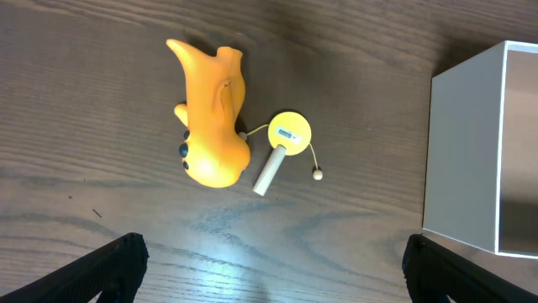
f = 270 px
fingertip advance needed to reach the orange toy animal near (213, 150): 16 centimetres
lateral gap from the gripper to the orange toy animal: Left by 5 centimetres
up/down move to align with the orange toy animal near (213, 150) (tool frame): Down by 4 centimetres
